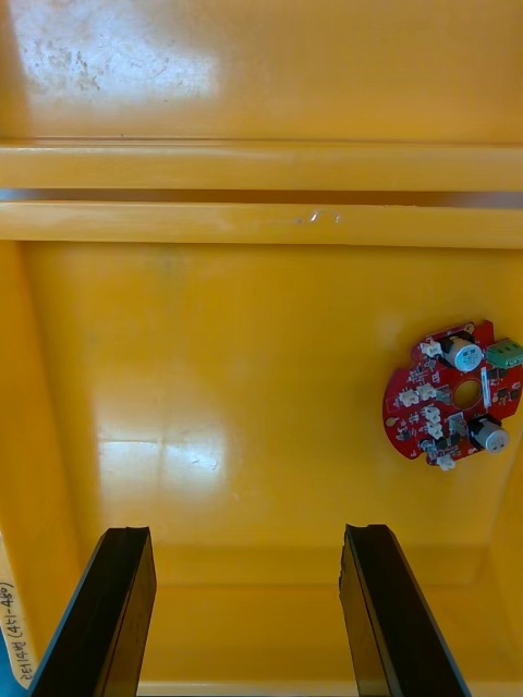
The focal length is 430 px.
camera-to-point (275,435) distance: 10.8 in
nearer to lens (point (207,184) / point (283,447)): point (207,184)
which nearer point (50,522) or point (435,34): point (435,34)
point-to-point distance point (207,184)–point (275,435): 6.7 in
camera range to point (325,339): 9.8 in
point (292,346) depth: 9.9 in
